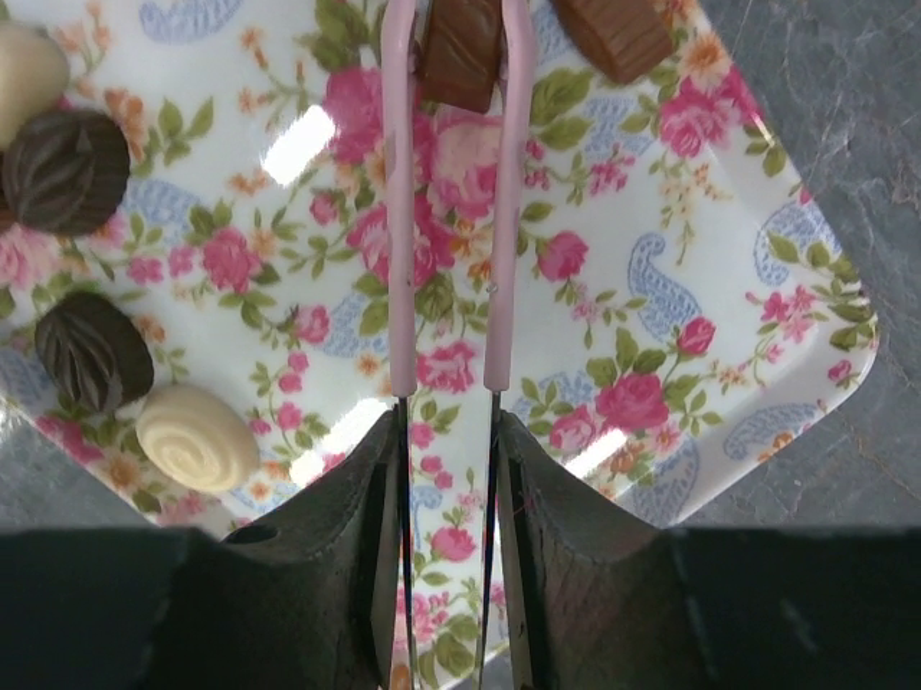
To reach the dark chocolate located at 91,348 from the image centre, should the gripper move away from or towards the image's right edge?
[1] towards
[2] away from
2

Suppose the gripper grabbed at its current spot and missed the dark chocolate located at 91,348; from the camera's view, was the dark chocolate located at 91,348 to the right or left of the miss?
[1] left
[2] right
1

